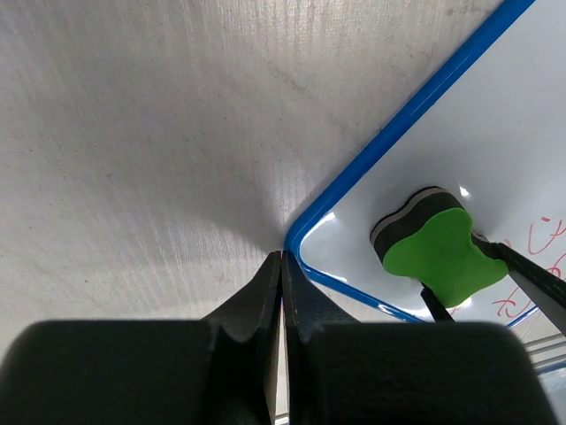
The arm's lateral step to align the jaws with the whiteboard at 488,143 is 9cm right.
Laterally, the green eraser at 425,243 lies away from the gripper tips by 6cm right.
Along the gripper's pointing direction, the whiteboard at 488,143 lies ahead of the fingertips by 3cm.
